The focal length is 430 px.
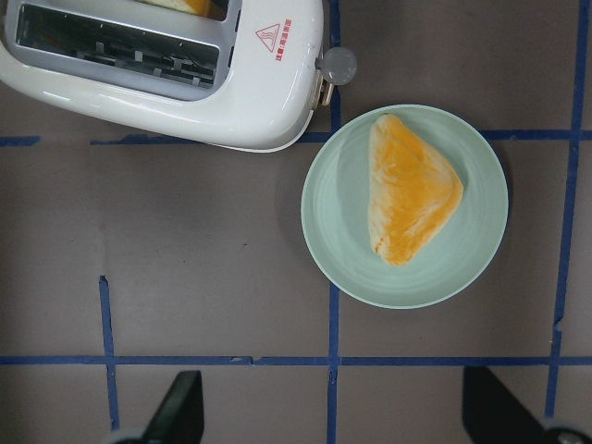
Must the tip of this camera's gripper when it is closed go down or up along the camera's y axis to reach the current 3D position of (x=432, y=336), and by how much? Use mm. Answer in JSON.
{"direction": "down", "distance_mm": 65}

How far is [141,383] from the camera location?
47.3 centimetres

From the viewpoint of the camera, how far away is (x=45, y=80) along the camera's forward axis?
0.890 ft

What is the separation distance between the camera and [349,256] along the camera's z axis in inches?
17.37

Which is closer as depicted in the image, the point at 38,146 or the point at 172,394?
the point at 172,394

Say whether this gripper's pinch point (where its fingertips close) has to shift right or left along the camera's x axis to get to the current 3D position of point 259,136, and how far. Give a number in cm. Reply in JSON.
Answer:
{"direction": "left", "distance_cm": 3.8}

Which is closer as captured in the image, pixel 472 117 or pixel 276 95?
pixel 276 95

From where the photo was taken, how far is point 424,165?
1.270ft

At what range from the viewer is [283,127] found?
283mm

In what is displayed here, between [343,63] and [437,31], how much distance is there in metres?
0.185

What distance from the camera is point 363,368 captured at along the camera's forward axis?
0.465 meters

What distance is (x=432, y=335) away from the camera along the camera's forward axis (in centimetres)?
45.8

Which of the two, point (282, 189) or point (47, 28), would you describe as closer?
point (47, 28)

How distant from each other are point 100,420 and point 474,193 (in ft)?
1.563

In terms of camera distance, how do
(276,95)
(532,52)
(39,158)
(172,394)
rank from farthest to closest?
(39,158), (532,52), (276,95), (172,394)

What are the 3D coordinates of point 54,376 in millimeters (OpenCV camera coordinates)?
(-276, 175, 475)

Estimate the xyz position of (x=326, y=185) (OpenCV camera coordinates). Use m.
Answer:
(0.025, -0.034, 0.429)

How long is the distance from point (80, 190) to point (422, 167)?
34.3 cm

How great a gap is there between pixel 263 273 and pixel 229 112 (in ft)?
0.717

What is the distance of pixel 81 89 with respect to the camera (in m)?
0.272

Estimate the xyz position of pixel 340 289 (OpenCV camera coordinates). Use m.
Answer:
(0.039, 0.069, 0.424)

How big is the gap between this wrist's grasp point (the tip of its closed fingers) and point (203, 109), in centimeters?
18.8

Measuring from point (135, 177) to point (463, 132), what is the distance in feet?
1.081

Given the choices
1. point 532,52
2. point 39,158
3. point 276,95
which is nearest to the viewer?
point 276,95

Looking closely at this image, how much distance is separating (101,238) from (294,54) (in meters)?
0.303

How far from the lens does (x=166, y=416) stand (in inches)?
4.51

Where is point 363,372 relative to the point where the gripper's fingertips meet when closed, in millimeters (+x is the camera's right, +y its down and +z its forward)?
(56, 107, 306)
